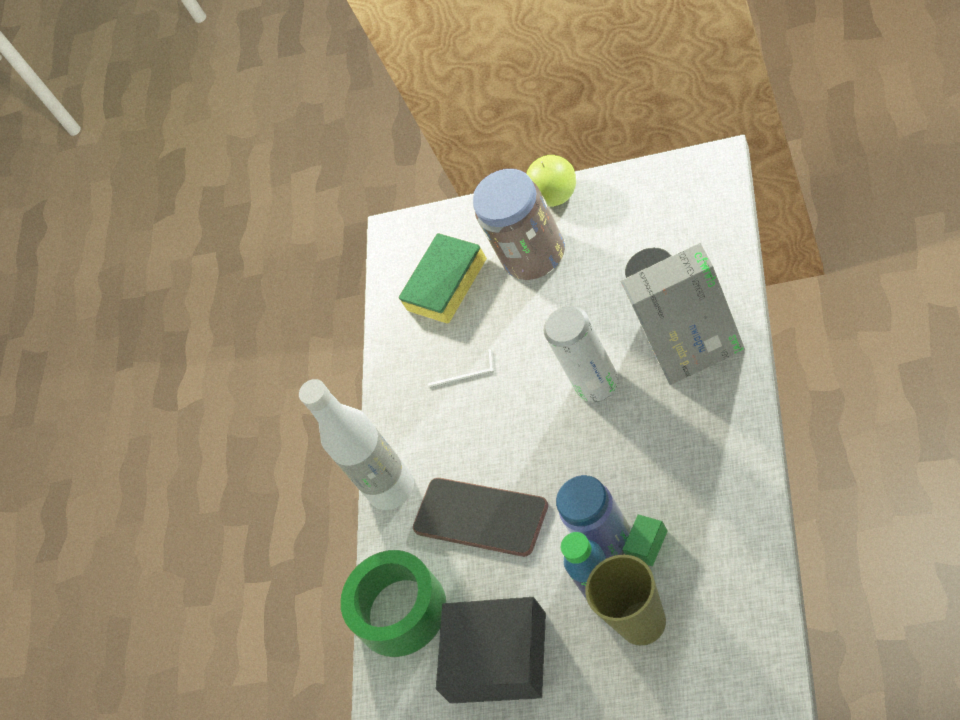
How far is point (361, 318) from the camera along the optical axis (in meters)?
3.20

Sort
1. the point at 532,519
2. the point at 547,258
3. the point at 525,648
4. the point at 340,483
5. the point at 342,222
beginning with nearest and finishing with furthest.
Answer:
the point at 525,648 → the point at 532,519 → the point at 547,258 → the point at 340,483 → the point at 342,222

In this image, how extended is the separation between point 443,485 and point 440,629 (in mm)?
201

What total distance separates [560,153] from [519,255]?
2.073ft

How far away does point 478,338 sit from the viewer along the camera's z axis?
6.761 ft

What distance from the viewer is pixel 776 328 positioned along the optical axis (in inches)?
113.58

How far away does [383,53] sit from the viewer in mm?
2431

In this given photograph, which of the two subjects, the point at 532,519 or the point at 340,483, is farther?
the point at 340,483

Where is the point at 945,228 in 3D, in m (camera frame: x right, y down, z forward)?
(0.796, -0.225, 2.877)

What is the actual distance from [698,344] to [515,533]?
0.970 feet

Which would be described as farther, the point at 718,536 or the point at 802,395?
the point at 802,395

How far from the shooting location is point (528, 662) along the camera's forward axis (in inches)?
69.45

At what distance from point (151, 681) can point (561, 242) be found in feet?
4.27

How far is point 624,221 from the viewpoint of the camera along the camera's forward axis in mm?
2079

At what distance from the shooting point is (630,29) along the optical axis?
2.39 m

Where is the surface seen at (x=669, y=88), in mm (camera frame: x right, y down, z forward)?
(282, -403, 2500)

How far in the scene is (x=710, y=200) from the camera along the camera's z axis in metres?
2.05
